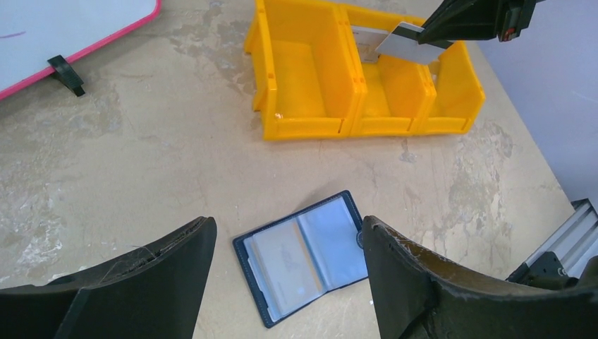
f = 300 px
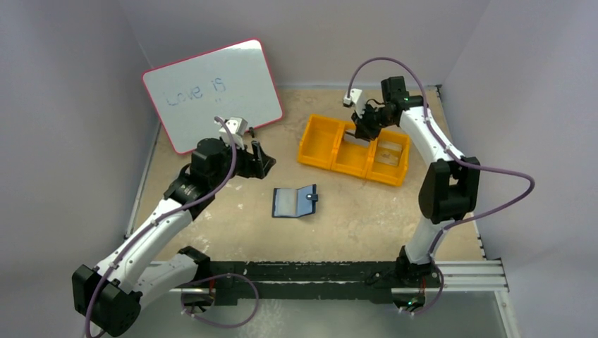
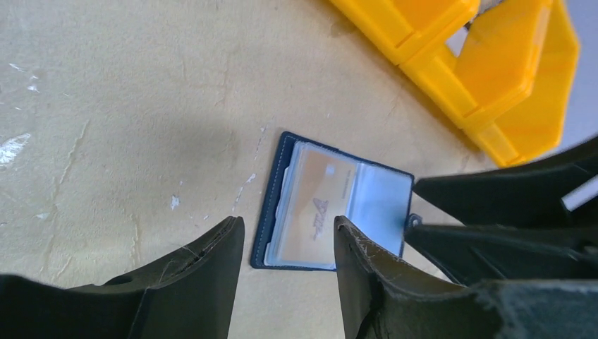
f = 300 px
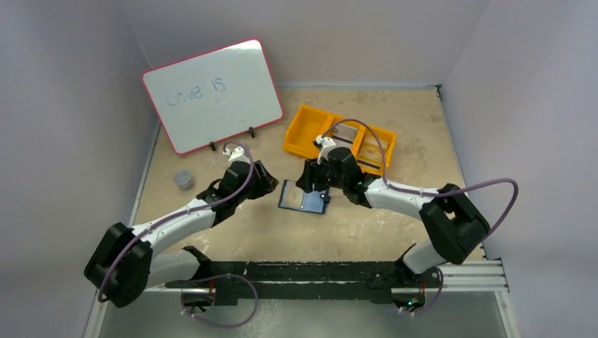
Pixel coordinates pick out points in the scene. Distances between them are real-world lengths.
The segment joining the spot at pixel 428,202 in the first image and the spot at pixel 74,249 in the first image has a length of 45.6 cm.
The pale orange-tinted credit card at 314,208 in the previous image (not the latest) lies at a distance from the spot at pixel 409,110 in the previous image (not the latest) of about 15.4 cm.
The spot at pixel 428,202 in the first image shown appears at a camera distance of 47.3 cm.
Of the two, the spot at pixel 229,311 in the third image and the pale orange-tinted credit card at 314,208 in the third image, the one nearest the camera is the spot at pixel 229,311 in the third image.
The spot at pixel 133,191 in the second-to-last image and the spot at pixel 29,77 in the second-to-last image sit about 7.4 cm from each other.
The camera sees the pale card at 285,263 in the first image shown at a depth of 34.8 cm.
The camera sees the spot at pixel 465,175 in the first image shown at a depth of 52.4 cm.
